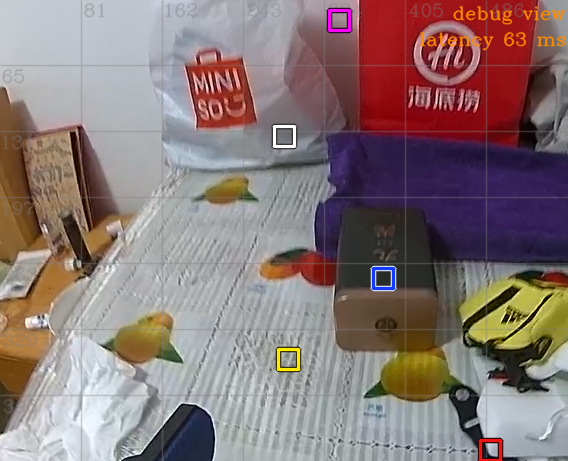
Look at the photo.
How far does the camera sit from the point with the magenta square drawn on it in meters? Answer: 0.640
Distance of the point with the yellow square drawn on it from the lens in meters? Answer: 0.363
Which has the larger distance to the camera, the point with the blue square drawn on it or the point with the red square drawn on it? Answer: point with the blue square drawn on it
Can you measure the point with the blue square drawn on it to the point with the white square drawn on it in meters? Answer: 0.298
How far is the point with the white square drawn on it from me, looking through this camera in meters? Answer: 0.577
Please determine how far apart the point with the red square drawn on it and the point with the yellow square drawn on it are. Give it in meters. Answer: 0.179
